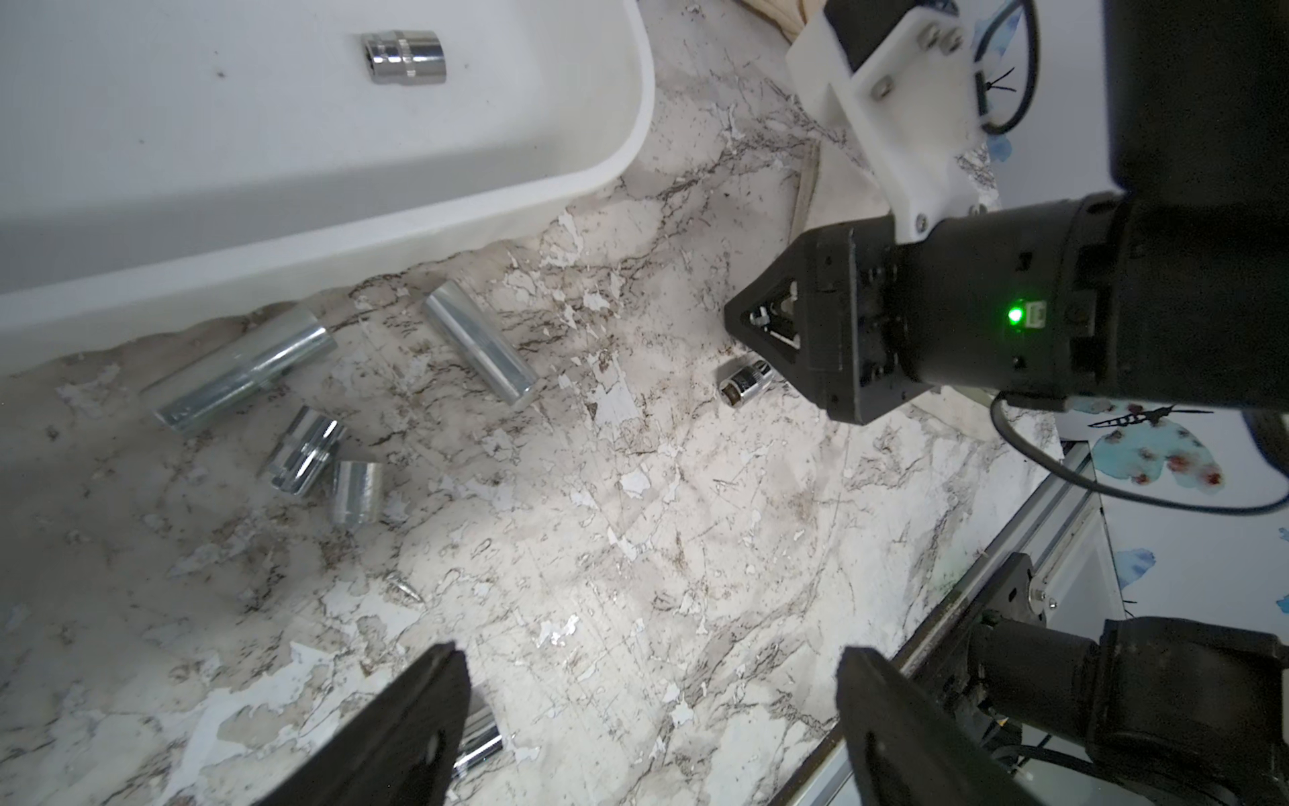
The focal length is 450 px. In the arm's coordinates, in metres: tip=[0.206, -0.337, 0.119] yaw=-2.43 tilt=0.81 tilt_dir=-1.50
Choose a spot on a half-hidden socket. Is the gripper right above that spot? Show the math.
Half-hidden socket: pixel (481, 747)
Spot straight below the gripper: (512, 579)
Error right in the image ≈ -0.012 m
Error up in the image ≈ -0.051 m
Image right, in the arm's axes = (cos(yaw), sin(yaw)) = (cos(-2.43), sin(-2.43)) = (-0.757, -0.653)
Image up, in the arm's axes = (-sin(yaw), cos(yaw)) = (0.653, -0.757)
Move = error right · image right + error up · image up = -0.012 · (-0.757, -0.653) + (-0.051) · (0.653, -0.757) = (-0.024, 0.046) m
Goal = tip + move = (0.206, -0.337) + (-0.024, 0.046) = (0.182, -0.291) m
Length of the move = √((-0.024)² + 0.046²) = 0.052 m
Lined up (within 0.02 m)? 0.052 ≥ 0.02, so no
